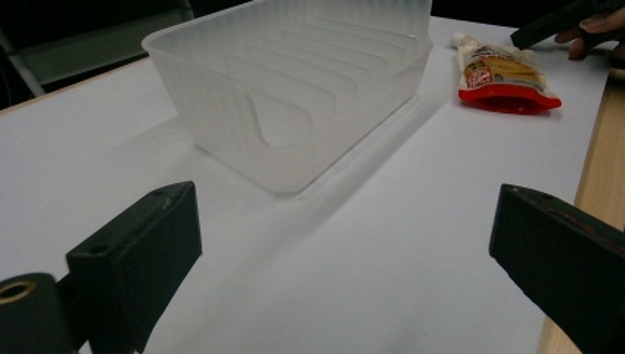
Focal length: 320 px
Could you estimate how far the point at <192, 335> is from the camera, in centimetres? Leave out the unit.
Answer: 17
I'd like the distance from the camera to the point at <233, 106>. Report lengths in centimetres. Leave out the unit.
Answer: 20
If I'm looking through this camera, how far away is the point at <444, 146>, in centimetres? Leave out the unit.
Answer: 28
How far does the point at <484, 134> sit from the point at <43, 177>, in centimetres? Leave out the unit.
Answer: 38
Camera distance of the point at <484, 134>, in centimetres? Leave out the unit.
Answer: 29
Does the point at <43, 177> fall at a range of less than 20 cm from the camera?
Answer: No.
